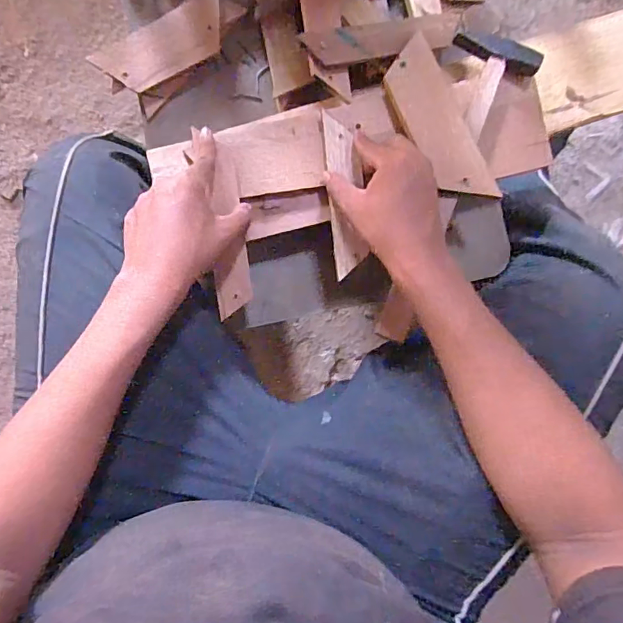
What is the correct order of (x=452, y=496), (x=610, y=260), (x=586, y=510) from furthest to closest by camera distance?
(x=610, y=260), (x=452, y=496), (x=586, y=510)

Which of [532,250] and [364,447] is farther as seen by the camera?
[532,250]

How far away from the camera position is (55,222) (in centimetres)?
41.2

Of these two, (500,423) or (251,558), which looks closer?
(251,558)

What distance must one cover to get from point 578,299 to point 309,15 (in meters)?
0.382

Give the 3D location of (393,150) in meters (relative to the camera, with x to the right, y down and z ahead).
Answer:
(0.068, -0.139, 0.425)

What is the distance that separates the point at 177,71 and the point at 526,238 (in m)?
0.428

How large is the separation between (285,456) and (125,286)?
19.7cm

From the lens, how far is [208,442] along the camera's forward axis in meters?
0.408

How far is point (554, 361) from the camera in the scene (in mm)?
462

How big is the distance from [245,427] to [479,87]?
42.5 centimetres

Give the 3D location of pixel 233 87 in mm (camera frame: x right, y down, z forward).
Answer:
(-89, -250, 531)

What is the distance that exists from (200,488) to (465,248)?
400mm

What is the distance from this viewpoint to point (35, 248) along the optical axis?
411mm

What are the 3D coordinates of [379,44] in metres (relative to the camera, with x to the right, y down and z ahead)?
(0.068, -0.274, 0.508)

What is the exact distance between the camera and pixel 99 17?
874 millimetres

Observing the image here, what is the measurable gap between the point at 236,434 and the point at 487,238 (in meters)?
0.369

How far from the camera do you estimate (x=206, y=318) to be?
44.9cm

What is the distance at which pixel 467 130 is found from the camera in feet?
1.674

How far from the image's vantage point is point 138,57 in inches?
18.85

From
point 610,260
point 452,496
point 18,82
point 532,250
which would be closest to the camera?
point 452,496

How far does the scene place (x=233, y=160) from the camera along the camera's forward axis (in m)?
0.473

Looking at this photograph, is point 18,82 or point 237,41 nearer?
point 237,41
